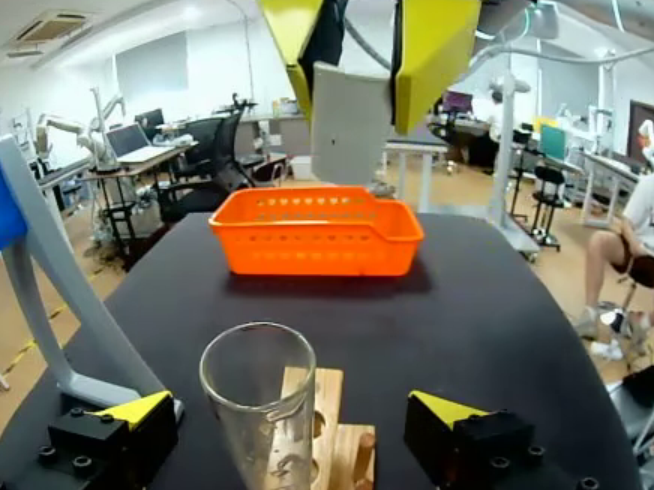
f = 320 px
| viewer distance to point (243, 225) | 40.6 centimetres. |
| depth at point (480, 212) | 253.2 centimetres. |
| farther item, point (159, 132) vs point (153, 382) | Point (159, 132). |
